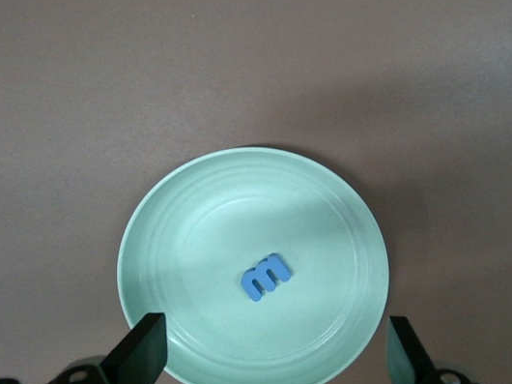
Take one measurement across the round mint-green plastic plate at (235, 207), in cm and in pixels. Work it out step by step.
Physical span: about 19.7 cm
Opposite edges: (173, 171), (335, 374)
Span in the image = sqrt((335 - 173)^2 + (374 - 171)^2) = 260 px
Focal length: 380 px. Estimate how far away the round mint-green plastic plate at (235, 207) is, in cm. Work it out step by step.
Depth = focal length * physical span / span in the image = 380 * 19.7 / 260 = 28.8 cm
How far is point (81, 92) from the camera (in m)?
0.271
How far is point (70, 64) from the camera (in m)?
0.268
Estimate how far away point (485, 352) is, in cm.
32.2
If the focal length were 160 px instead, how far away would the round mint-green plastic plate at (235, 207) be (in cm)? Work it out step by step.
Depth = focal length * physical span / span in the image = 160 * 19.7 / 260 = 12.1 cm
